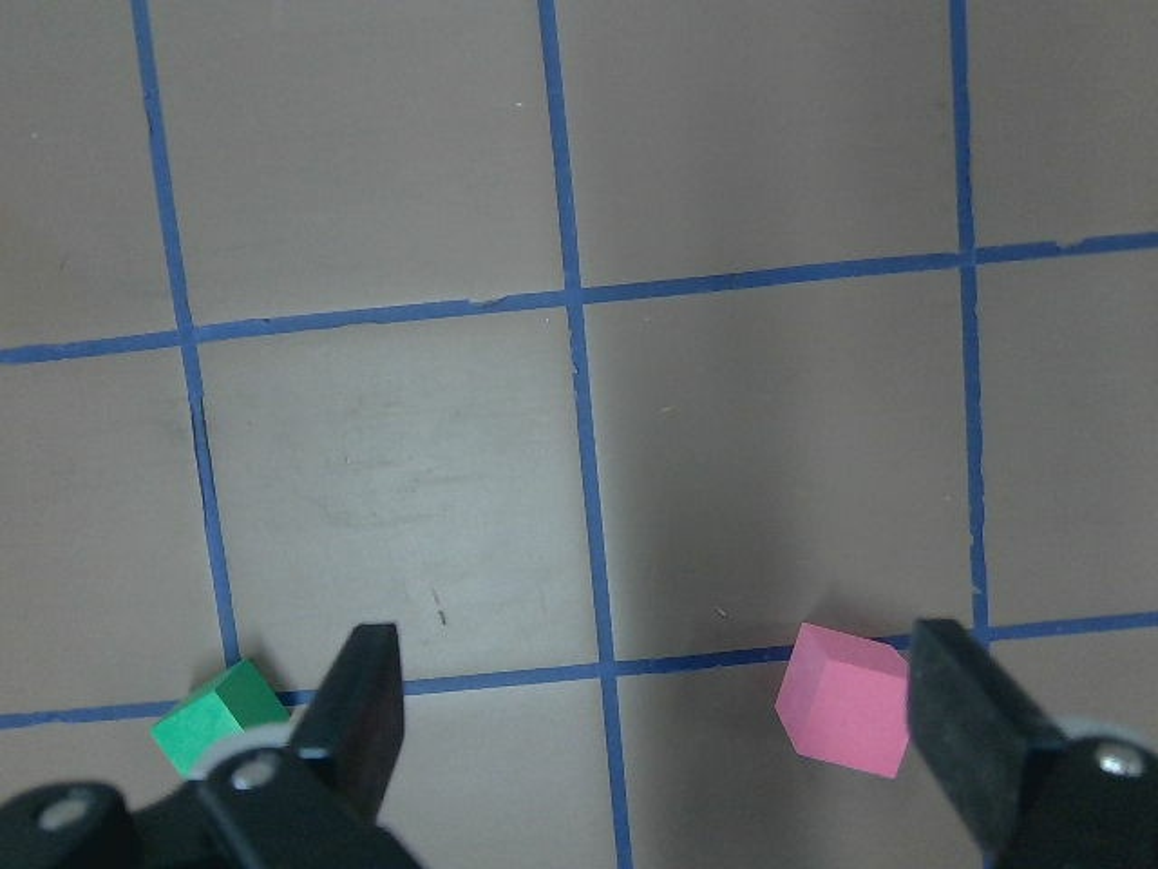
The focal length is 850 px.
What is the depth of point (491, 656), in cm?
53.5
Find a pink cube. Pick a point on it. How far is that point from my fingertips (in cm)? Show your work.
Where the fingertips would meet: at (654, 637), depth: about 15.9 cm
Pink cube: at (842, 697), depth: about 46.9 cm
Ahead = object depth - fingertip depth = 46.9 - 15.9 = 31.0 cm
Right of the fingertips: about 12.6 cm
Down from the fingertips: about 10.9 cm
Total distance = sqrt(ahead^2 + right^2 + down^2) = sqrt(31.0^2 + 12.6^2 + 10.9^2) = 35.2 cm
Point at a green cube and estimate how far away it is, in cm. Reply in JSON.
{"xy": [236, 701], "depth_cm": 50.3}
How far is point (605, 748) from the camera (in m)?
0.542
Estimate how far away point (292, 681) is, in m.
0.537
